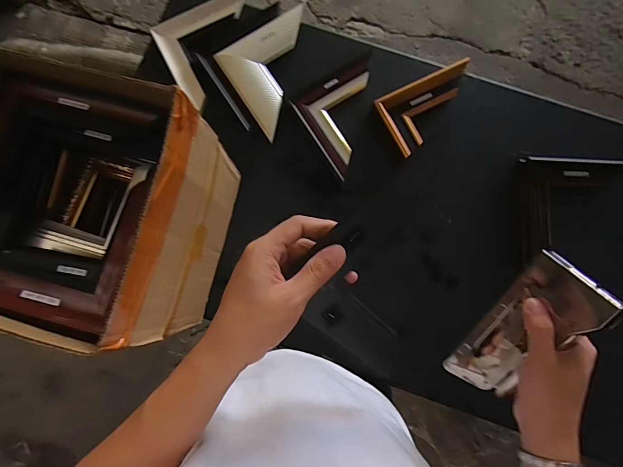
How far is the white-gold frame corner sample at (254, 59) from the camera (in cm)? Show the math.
Endpoints: (217, 52), (272, 142)
Real size ~ 19.7 cm
Apparent size = sqrt((272 - 217)**2 + (142 - 52)**2) = 105 px
Focal length ~ 360 px
Distance = focal length * real size / apparent size = 360 * 19.7 / 105 = 67.5 cm
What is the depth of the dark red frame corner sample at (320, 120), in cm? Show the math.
Endpoints: (291, 99), (344, 181)
Real size ~ 18.2 cm
Apparent size = sqrt((344 - 291)**2 + (181 - 99)**2) = 98 px
Distance = focal length * real size / apparent size = 360 * 18.2 / 98 = 66.9 cm
